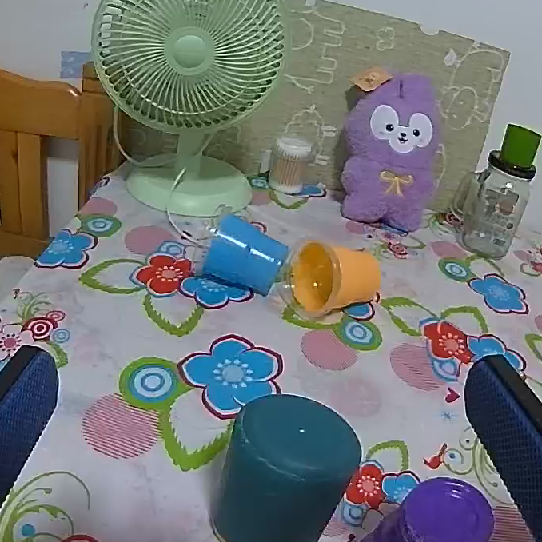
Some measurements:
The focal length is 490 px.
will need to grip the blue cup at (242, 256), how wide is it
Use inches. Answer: Roughly 3 in
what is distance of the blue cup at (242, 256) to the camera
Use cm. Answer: Roughly 47 cm
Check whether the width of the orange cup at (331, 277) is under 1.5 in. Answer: No
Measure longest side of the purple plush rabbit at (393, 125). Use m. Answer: Roughly 0.21 m
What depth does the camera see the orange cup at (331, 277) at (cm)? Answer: Roughly 47 cm
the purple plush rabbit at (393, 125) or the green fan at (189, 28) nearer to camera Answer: The green fan
